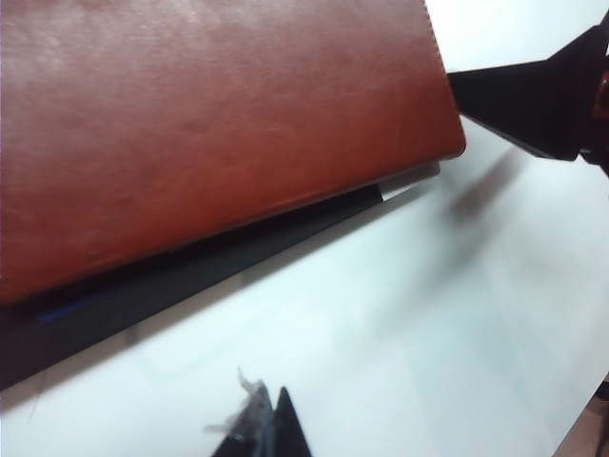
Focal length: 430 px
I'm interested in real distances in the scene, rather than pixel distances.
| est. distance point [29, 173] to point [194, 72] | 6.5 cm |
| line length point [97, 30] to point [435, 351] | 23.7 cm |
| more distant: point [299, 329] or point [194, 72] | point [299, 329] |
